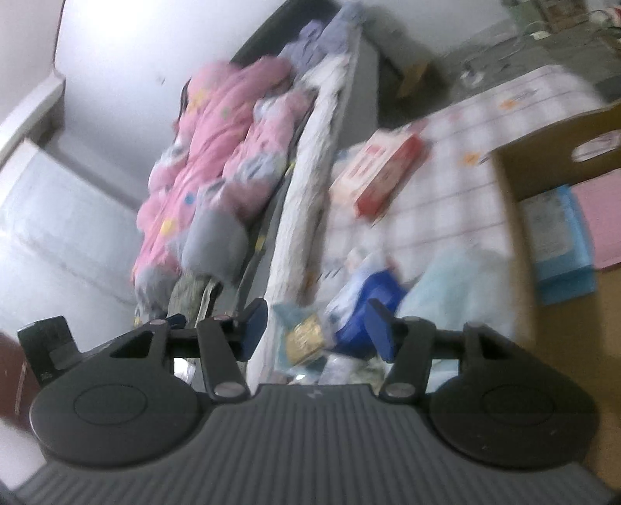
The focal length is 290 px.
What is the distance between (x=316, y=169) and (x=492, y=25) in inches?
61.48

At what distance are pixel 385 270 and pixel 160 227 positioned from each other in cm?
135.7

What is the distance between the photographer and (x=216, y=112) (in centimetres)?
134.8

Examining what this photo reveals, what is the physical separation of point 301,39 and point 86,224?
267.7cm

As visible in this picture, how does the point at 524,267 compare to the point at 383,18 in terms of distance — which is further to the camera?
the point at 383,18

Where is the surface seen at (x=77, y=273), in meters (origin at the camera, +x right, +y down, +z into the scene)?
(-2.340, 0.305, 2.132)

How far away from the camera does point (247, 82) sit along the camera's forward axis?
1335 millimetres

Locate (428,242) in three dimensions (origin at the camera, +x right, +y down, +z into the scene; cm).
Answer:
(16.2, 0.0, 40.2)

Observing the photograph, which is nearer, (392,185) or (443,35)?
(392,185)

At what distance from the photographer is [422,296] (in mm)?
260

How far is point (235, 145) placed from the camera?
1355mm

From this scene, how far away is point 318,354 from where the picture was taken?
34.6 centimetres

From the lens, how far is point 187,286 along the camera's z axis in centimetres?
82.1

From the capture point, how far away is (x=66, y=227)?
2.158 m

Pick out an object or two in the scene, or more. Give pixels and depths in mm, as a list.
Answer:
- blue pack (559, 241): 234 mm
- box (550, 163): 232 mm

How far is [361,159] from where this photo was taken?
54.3cm

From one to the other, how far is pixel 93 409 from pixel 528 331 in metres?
0.231

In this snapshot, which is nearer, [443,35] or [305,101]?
[305,101]
